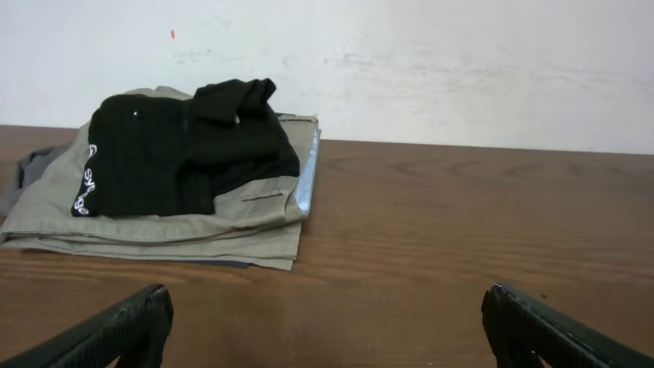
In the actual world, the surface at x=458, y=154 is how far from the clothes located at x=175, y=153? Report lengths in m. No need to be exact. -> About 0.48 m
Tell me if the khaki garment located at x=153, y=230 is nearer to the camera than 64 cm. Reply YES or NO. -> YES
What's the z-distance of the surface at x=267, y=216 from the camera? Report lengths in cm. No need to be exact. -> About 32 cm
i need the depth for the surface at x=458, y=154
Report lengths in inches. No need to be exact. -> About 24 in
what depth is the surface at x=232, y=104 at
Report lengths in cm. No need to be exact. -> About 39 cm
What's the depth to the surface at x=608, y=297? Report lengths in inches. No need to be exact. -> About 13 in
